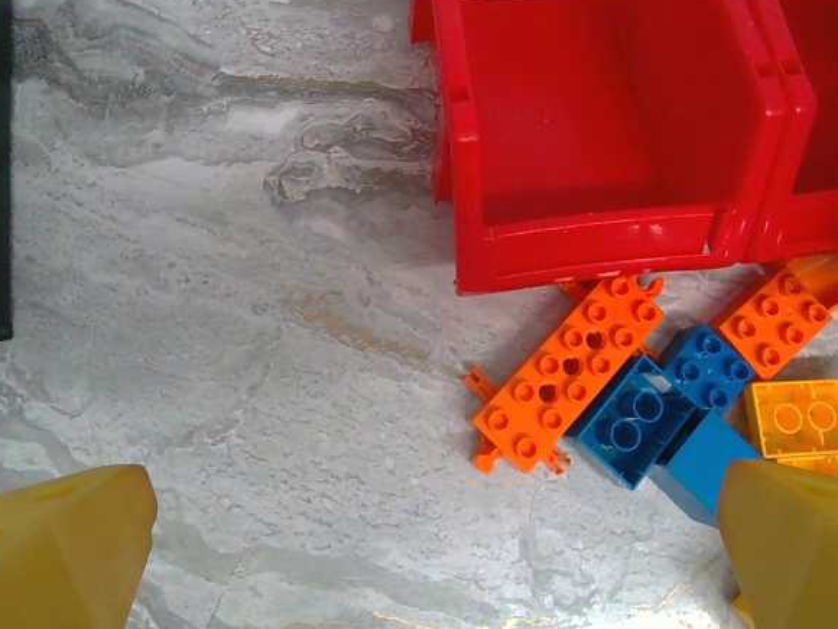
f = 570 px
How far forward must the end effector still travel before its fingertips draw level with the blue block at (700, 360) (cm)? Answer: About 14.3cm
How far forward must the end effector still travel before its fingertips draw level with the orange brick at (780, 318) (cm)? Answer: About 15.8cm
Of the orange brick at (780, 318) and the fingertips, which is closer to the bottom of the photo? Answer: The fingertips
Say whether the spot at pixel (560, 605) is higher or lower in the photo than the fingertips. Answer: Lower
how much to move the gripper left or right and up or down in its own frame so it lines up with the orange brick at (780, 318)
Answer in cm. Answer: Right 16.0cm; down 5.4cm
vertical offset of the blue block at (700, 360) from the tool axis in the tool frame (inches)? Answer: Down 2.6in
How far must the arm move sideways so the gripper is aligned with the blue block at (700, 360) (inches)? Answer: Right 4.7in
